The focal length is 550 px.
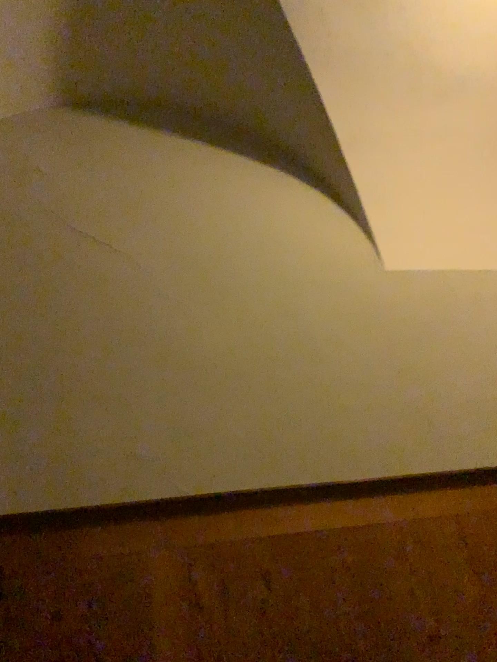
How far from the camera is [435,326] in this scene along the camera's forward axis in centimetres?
282

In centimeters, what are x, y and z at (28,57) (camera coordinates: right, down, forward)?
(-115, -140, 290)

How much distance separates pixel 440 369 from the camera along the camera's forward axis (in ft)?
8.82

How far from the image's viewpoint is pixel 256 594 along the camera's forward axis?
1.99 m

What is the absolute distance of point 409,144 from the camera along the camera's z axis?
10.4 feet

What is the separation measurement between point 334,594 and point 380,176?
7.15ft

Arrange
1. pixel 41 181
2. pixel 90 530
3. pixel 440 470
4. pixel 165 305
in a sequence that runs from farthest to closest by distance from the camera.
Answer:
pixel 41 181
pixel 165 305
pixel 440 470
pixel 90 530

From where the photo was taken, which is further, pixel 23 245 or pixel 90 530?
pixel 23 245

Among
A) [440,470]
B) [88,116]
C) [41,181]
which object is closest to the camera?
[440,470]

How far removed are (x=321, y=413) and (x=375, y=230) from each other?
3.82ft

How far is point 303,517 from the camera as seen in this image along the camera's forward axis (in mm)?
2164

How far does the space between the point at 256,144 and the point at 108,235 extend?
1.12m

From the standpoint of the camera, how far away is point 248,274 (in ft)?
9.14

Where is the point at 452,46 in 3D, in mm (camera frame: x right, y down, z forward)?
(1137, -1536, 3064)

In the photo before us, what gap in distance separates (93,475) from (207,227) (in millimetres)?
1384

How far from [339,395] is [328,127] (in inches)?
59.6

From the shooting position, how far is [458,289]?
9.80 ft

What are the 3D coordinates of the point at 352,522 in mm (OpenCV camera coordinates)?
(414, 783, 2189)

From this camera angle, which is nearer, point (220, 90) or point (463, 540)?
point (463, 540)

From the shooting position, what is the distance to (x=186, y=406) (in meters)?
2.36

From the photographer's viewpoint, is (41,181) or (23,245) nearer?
(23,245)

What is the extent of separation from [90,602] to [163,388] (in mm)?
854

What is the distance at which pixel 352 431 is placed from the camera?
2428 millimetres
